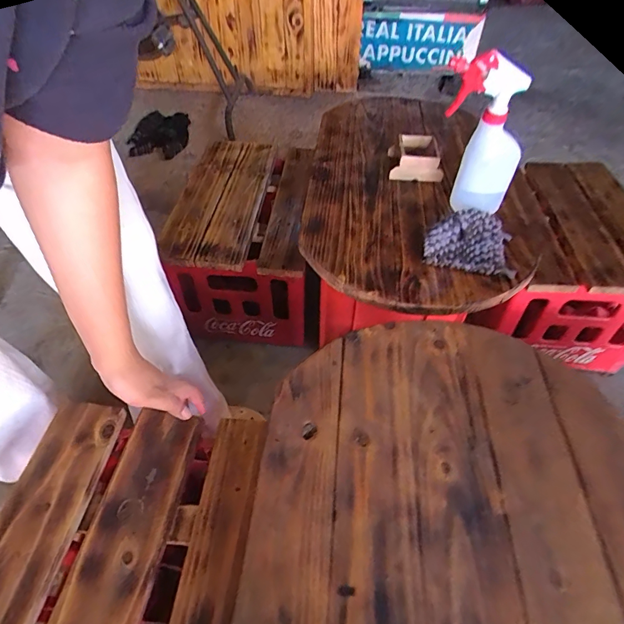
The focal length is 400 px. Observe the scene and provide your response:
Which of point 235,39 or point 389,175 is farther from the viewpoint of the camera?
point 235,39

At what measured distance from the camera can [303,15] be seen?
1389 mm

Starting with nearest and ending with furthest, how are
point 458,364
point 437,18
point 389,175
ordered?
point 458,364 < point 389,175 < point 437,18

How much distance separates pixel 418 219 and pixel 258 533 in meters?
0.49

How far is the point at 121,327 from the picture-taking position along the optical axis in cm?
42.5

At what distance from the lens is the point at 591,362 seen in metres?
0.90

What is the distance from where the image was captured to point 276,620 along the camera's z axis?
32.1 cm

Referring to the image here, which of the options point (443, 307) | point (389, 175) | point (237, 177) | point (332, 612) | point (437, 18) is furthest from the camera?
point (437, 18)

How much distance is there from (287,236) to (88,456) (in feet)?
1.56

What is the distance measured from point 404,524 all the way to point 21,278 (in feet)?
3.52

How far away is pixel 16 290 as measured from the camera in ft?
3.21

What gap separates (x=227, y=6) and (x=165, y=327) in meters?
1.41

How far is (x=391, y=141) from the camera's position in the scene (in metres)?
0.77

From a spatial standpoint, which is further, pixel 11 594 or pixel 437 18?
pixel 437 18

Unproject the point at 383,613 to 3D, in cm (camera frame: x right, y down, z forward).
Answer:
(5.8, 24.5, 32.3)

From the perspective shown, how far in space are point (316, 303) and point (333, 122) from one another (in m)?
0.39

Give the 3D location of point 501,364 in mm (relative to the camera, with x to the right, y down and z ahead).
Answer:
(229, 63, 481)

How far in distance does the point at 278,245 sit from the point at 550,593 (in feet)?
1.99

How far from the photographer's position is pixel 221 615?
39.6 cm

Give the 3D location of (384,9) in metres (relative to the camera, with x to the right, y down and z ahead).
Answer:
(0.259, -1.082, 1.424)

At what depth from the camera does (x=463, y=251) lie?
593mm

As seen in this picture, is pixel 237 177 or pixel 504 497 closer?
pixel 504 497

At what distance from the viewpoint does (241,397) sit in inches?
35.39
